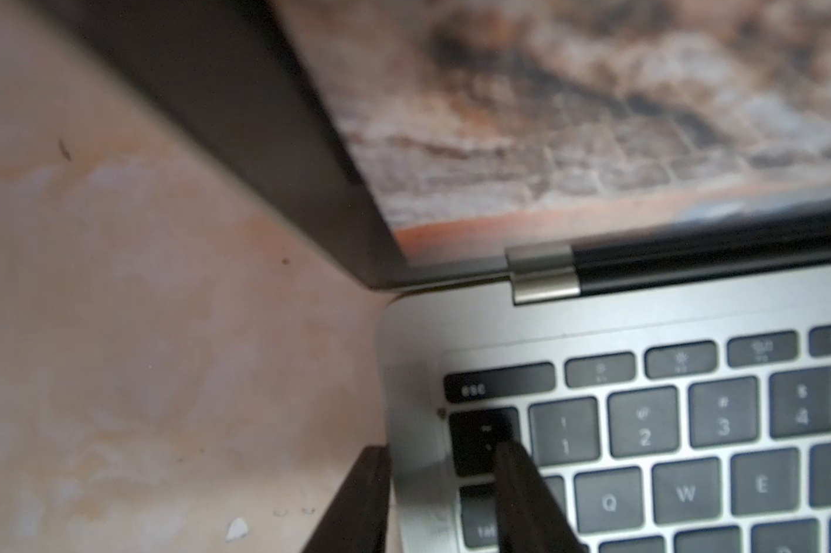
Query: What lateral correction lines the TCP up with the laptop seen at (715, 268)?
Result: right 5.9 cm
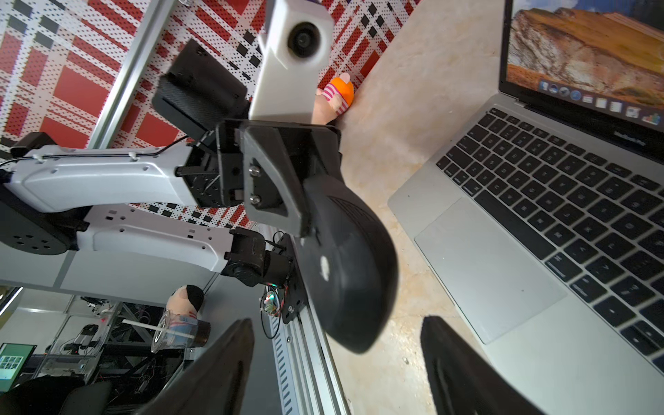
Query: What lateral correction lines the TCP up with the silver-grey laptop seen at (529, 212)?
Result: right 20.3 cm
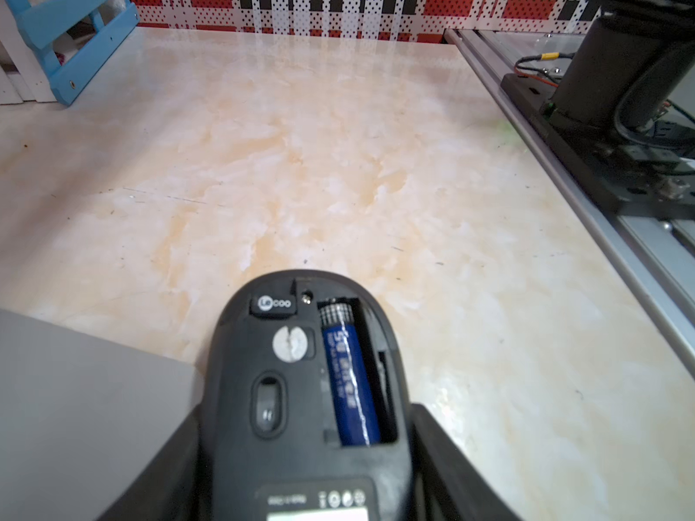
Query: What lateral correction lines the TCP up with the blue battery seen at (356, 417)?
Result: right 1.3 cm
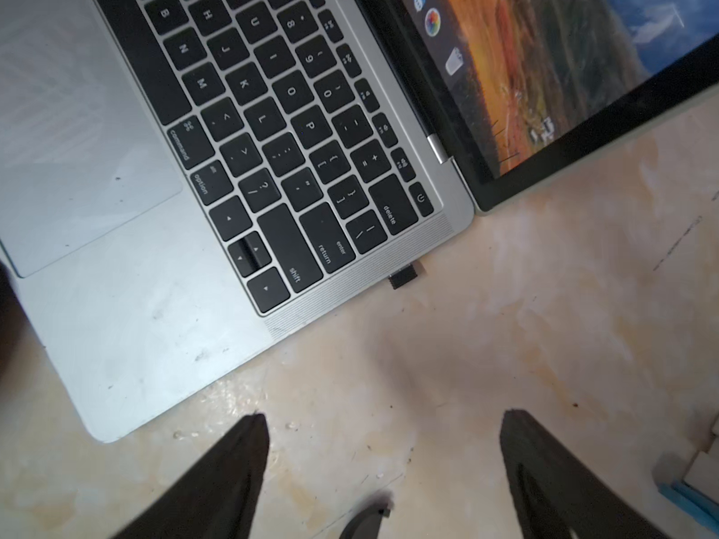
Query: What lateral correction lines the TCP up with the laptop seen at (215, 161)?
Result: left 8.3 cm
